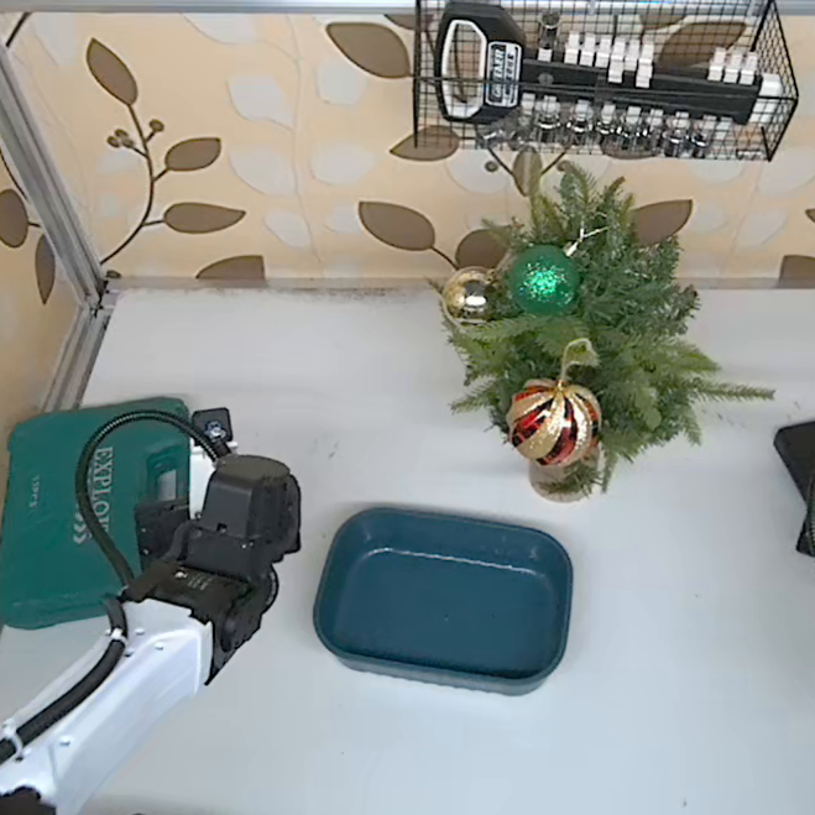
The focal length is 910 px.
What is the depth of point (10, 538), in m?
1.00
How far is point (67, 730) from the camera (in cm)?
48.8
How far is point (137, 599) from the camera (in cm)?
61.2
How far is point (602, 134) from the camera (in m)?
0.91
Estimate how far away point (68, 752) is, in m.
0.47
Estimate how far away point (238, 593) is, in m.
0.64
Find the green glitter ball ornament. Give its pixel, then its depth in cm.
(546, 280), 71.8 cm
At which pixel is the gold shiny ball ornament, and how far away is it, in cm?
(470, 296), 79.9 cm
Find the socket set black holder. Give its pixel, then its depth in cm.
(484, 71), 86.8 cm
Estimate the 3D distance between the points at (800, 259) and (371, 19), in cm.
66.1
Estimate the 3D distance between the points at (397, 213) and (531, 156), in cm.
19.0
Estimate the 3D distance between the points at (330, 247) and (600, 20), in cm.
47.3
